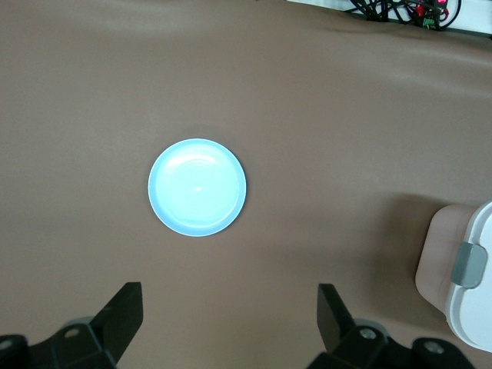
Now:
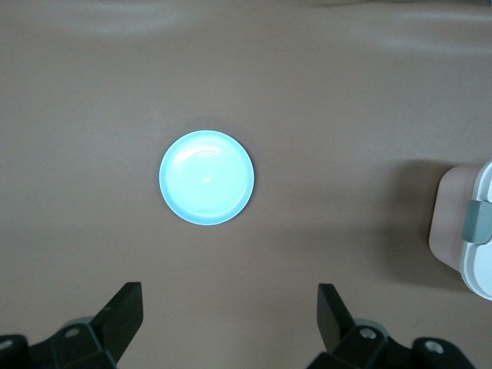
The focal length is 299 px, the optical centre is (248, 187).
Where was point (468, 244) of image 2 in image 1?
[456, 287]
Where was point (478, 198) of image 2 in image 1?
[470, 241]
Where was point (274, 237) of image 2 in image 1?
[259, 256]
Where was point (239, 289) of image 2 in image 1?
[217, 306]
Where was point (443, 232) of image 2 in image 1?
[431, 270]
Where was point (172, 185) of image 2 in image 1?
[161, 191]
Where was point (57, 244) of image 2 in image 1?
[31, 237]
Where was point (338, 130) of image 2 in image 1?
[336, 155]
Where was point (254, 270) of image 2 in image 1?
[235, 288]
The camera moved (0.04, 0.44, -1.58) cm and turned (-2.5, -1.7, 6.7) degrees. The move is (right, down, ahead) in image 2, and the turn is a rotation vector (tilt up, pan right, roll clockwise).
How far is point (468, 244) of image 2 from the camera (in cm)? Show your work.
Match in image 1: (456, 287)
Lens distortion: small
Without the rotation = (456, 287) rotated by (2.5, 1.7, -6.7) degrees = (477, 249)
Shift in x = 477 - 468 = 9 px, too small to triangulate
Depth by eye ≈ 45.6 cm
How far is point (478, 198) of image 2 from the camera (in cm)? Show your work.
Match in image 1: (470, 241)
Lens distortion: small
Without the rotation = (470, 241) rotated by (2.5, 1.7, -6.7) degrees = (487, 202)
Shift in x = 487 - 478 = 9 px, too small to triangulate
Depth by eye ≈ 45.2 cm
